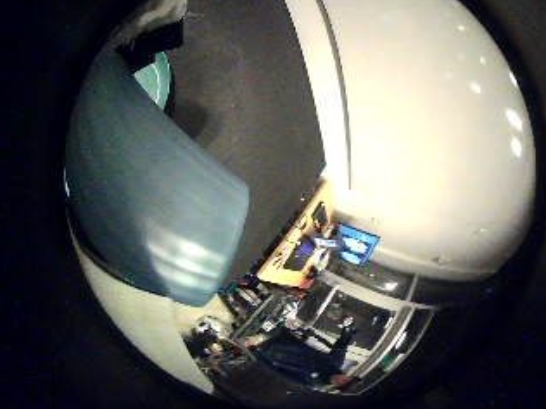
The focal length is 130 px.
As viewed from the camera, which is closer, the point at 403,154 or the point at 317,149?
the point at 403,154

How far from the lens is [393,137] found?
37.4cm

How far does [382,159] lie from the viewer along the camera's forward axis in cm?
49.7

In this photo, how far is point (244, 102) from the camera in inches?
12.38

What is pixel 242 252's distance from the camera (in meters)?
0.51

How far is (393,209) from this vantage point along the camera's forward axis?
0.69 m

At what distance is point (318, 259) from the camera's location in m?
1.31

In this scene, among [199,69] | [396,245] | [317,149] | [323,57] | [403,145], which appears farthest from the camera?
[396,245]

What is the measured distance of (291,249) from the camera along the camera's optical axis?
79.6 centimetres

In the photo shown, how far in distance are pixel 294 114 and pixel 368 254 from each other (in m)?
1.41

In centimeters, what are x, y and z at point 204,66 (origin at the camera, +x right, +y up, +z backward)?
(-19.6, 32.2, -20.1)

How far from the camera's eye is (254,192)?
1.517 ft

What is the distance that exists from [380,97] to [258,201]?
0.62m

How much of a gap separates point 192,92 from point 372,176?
876 mm

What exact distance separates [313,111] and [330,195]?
66.7 cm

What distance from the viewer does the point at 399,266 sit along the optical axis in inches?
50.47

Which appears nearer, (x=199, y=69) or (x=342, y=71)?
(x=199, y=69)

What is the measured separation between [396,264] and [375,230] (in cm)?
101.7

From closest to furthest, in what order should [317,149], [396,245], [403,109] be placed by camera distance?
[403,109]
[317,149]
[396,245]

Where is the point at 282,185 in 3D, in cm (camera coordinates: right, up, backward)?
(3.9, 7.7, -54.7)

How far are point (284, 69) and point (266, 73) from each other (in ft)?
0.32

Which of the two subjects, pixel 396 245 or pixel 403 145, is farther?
pixel 396 245

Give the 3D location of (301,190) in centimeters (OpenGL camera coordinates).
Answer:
(14.1, 6.6, -65.2)
